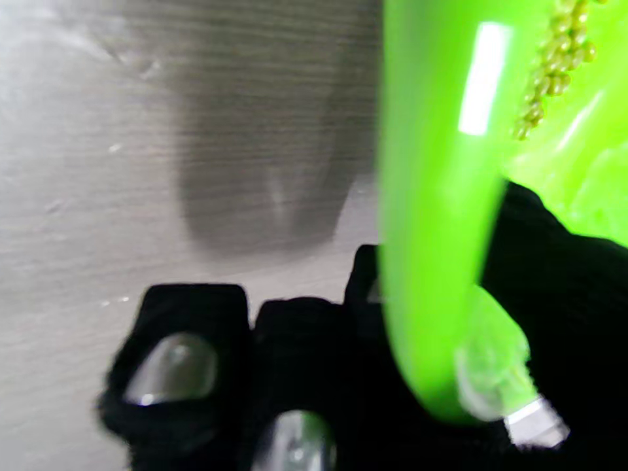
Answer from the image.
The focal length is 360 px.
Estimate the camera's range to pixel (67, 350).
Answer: 0.137 meters, roughly.
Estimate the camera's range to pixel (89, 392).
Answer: 0.161 meters, roughly.
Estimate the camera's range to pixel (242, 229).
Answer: 0.124 meters, roughly.
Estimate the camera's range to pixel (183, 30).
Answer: 0.077 meters, roughly.
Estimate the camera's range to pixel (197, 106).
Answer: 0.090 meters, roughly.
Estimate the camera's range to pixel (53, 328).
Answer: 0.126 meters, roughly.
